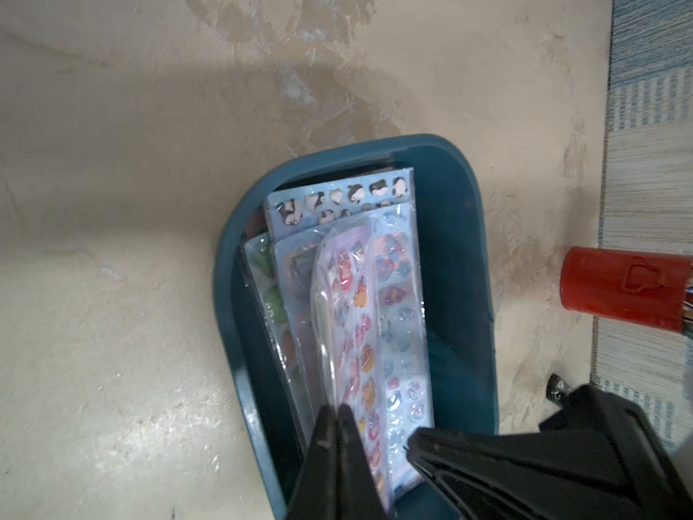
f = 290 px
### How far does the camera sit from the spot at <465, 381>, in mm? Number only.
226

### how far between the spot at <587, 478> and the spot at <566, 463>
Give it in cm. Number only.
0.7

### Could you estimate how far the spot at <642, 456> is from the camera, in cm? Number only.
13.4

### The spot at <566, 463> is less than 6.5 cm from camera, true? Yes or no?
no

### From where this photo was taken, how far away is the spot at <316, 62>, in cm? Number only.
17.8

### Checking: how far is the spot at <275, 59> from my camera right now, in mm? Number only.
163

